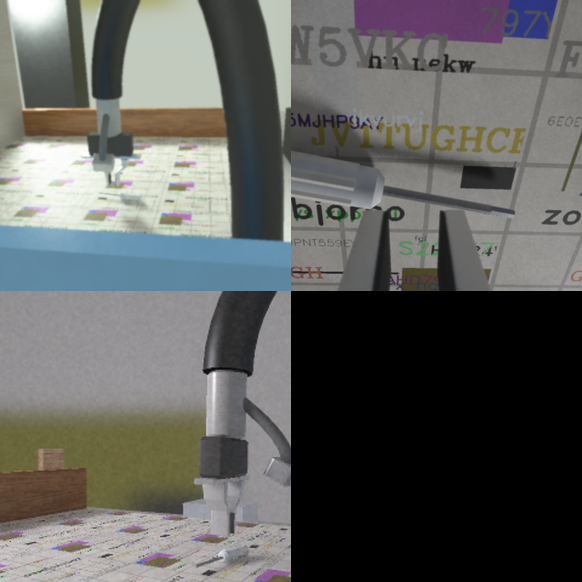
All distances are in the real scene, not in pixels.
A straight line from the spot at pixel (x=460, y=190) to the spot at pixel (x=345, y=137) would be 50 millimetres long.
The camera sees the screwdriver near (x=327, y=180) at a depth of 103 millimetres.
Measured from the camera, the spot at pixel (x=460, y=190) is 127 millimetres away.
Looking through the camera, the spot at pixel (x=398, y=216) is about 132 millimetres away.
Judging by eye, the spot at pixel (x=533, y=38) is 100 millimetres from the camera.
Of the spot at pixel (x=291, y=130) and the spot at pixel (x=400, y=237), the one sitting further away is the spot at pixel (x=400, y=237).
